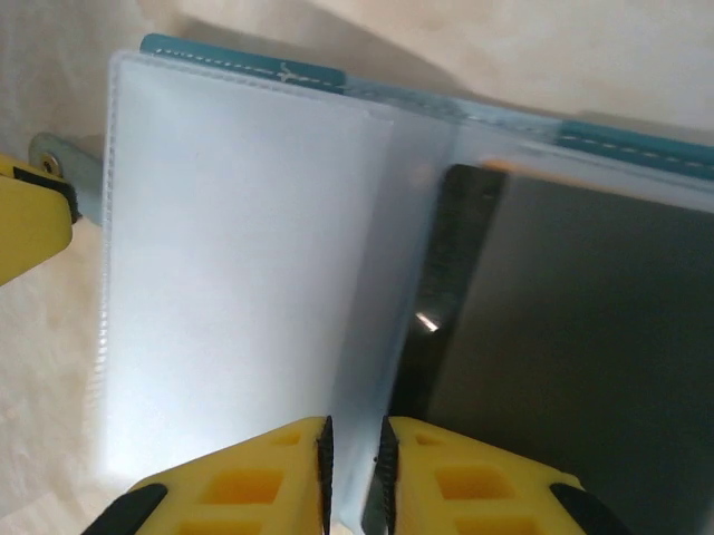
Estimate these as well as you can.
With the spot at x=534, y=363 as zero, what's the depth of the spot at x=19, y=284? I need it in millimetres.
roughly 95 millimetres
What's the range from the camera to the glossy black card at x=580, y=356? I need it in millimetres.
roughly 75 millimetres
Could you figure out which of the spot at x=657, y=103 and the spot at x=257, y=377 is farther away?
the spot at x=257, y=377
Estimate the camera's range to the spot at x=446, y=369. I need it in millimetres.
roughly 85 millimetres
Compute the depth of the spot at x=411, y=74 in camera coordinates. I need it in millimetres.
roughly 89 millimetres
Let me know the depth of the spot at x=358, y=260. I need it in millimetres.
roughly 88 millimetres
